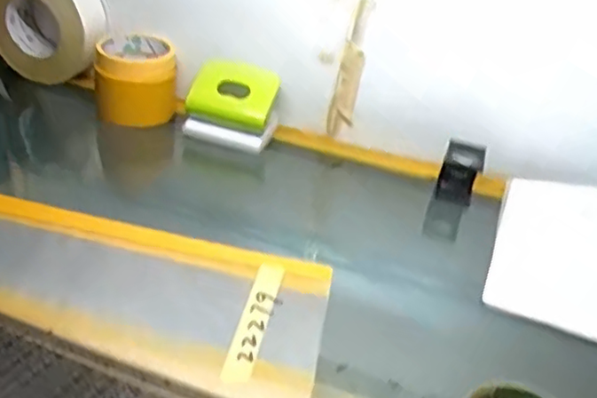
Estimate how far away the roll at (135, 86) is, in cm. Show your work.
Edges: (135, 34), (135, 127)
Actual span: about 11.3 cm
Span in pixels = 127 - 34 = 93 px
Focal length: about 630 px
Depth = focal length * actual span / span in pixels = 630 * 11.3 / 93 = 76.5 cm
